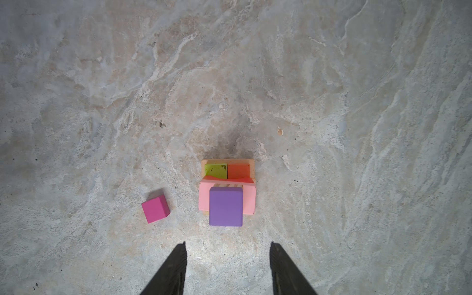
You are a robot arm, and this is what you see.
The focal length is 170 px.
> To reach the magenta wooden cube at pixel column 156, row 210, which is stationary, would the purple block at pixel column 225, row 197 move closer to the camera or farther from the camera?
farther
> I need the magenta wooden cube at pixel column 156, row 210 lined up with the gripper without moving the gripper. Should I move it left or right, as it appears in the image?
right
